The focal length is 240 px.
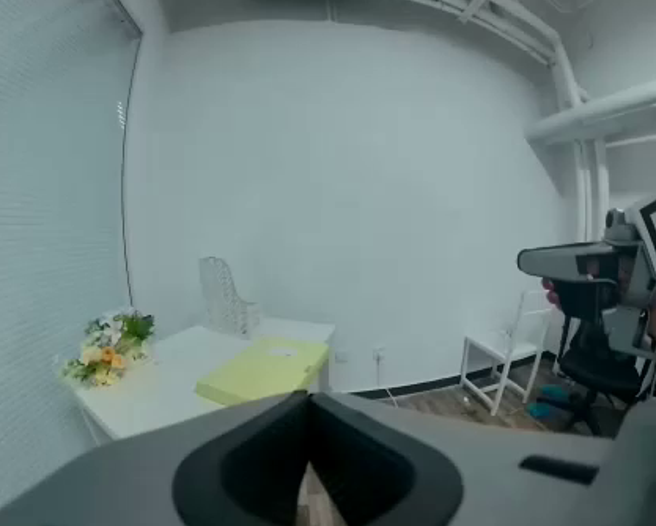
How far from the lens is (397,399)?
1497mm

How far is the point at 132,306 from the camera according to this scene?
977mm

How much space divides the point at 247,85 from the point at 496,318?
2.42 metres

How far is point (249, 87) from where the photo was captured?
1.29m

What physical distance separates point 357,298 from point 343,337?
0.856 ft

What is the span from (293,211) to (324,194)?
212 millimetres

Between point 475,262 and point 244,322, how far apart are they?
1560 mm

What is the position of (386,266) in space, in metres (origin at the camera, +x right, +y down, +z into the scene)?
(0.359, 0.022, 1.448)

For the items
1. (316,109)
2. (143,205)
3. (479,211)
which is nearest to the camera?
(143,205)

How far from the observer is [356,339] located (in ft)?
4.71

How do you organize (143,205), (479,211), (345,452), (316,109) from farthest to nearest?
1. (479,211)
2. (316,109)
3. (143,205)
4. (345,452)

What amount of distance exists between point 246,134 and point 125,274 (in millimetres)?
1043

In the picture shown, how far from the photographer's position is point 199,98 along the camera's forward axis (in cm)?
123.5

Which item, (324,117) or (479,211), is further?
(479,211)

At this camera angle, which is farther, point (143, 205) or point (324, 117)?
point (324, 117)

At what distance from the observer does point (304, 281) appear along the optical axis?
53.86 inches

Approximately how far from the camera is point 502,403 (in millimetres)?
1346

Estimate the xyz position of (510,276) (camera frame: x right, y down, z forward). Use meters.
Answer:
(1.429, 0.086, 1.627)

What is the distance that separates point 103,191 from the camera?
80.7 cm

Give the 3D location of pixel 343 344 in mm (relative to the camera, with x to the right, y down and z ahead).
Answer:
(102, 503, 1422)

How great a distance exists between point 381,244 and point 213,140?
3.954 ft

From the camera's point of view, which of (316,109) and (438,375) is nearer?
(316,109)

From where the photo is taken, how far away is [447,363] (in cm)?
156.8
